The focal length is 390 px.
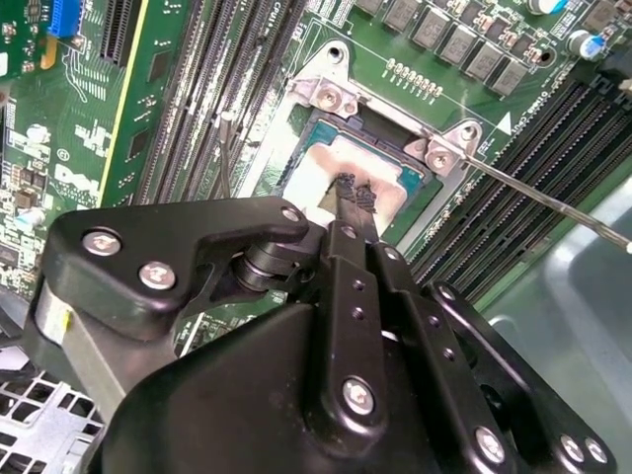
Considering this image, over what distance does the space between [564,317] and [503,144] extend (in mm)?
71

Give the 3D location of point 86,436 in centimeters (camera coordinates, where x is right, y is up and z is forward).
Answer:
(-13.8, -12.3, 23.5)

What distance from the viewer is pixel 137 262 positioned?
0.231 feet

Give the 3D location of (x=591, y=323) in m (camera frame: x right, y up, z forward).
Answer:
(0.100, -0.032, 0.140)

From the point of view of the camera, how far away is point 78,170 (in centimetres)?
16.7

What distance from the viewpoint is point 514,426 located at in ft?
0.295

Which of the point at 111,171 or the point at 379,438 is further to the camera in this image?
the point at 111,171

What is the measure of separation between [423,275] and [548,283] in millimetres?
51

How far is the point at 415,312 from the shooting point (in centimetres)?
9.4

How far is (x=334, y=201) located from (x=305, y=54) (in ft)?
0.170

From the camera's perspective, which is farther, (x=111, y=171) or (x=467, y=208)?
(x=467, y=208)

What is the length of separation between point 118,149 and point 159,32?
0.128 feet

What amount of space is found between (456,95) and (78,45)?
0.445 feet

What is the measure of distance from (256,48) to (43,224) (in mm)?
135

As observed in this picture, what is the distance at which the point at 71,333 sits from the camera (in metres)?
0.070

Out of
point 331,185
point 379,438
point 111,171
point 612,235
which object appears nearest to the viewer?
point 379,438

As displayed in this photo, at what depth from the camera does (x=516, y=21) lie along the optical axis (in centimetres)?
12.3

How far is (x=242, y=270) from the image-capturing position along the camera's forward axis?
109mm

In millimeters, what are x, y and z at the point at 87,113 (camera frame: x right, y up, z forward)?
(-89, 48, 152)

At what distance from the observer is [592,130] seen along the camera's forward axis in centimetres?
14.0

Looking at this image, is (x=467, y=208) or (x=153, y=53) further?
(x=467, y=208)

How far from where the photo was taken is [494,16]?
12.2 cm

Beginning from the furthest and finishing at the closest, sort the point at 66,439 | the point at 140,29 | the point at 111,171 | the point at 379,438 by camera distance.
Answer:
1. the point at 66,439
2. the point at 111,171
3. the point at 140,29
4. the point at 379,438
